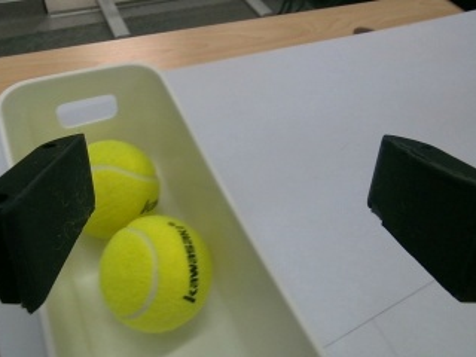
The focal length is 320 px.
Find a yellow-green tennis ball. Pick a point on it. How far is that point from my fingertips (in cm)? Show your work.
Where the fingertips would meet: at (225, 164), depth ~ 10.8 cm
Yellow-green tennis ball: at (155, 264), depth ~ 17.3 cm
Forward = object depth - fingertip depth = 17.3 - 10.8 = 6.5 cm
Right of the fingertips ~ -3.5 cm
Down from the fingertips ~ 5.0 cm
Distance = sqrt(forward**2 + right**2 + down**2) = sqrt(6.5**2 + (-3.5)**2 + 5.0**2) = 8.9 cm
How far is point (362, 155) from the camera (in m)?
0.321
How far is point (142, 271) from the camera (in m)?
0.173
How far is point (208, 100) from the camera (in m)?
0.342
